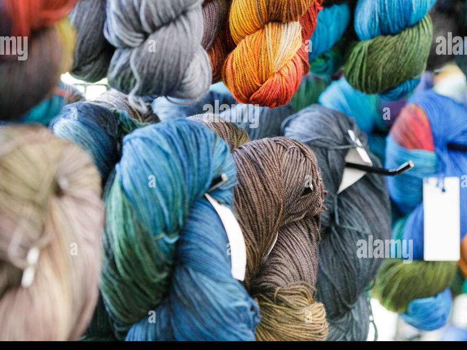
Which of the gray yarn skein at (x=343, y=220) or the teal yarn skein at (x=172, y=240) is the shorter distance from the camera?
=> Closer: the teal yarn skein
Which of the white hang tag at (x=232, y=238) or the yarn skein at (x=438, y=159) is the shorter distance from the camera?
=> Closer: the white hang tag
Find the distance between the brown yarn skein at (x=280, y=221) and the camera.
=> 74.5cm from the camera.
Judging by the image, how wide do you think the teal yarn skein at (x=172, y=240) is?
=> 9.0cm
need distance the white hang tag at (x=232, y=238) to the yarn skein at (x=438, y=159)
=> I'd say 29.7cm.
